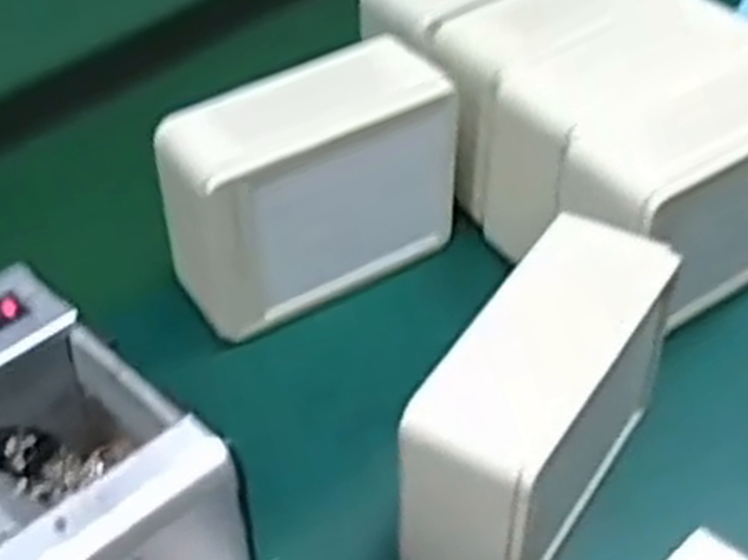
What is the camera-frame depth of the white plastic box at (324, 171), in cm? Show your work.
Edge pixels: (168, 242), (456, 131)
Physical size parallel to the image plane ≈ 15.4 cm
Apparent size = sqrt((456 - 168)^2 + (242 - 131)^2) = 309 px
Focal length ≈ 1150 px
Distance from the camera = focal length * physical size / apparent size = 1150 * 15.4 / 309 = 57.3 cm
